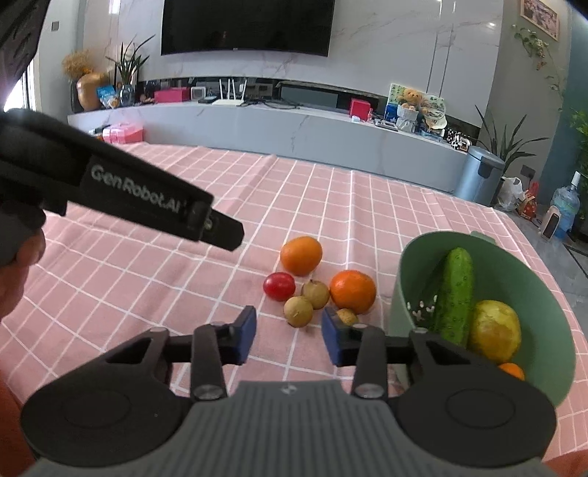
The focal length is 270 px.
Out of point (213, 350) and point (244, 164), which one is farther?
point (244, 164)

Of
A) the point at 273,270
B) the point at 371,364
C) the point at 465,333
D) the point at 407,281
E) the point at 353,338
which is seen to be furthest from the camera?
the point at 273,270

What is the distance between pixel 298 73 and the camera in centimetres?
160.9

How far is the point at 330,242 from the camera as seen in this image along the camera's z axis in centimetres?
34.6

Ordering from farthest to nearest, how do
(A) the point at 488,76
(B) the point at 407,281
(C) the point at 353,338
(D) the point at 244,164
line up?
(A) the point at 488,76 > (D) the point at 244,164 > (B) the point at 407,281 > (C) the point at 353,338

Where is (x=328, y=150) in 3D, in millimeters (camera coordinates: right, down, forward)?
(242, -609, 1650)

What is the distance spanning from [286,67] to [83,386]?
1994 mm

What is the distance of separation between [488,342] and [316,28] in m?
1.838

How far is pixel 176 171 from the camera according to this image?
0.474m

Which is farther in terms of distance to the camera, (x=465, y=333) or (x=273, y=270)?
(x=273, y=270)

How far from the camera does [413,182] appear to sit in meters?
1.654

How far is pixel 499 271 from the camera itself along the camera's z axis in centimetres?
23.3

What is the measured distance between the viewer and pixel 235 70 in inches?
65.04

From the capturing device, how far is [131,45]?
1520 mm

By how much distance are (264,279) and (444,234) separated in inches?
7.14

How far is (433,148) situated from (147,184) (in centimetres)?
179.3

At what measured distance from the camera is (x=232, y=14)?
130.7cm

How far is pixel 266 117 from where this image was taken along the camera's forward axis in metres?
1.586

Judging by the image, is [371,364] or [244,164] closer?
[371,364]

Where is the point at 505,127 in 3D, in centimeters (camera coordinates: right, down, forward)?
(158.7, -88.4, 142.1)

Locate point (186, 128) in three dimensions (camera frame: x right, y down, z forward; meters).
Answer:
(-0.727, -0.836, 1.707)

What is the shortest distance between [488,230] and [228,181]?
1.633 feet

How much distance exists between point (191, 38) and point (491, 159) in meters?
2.066
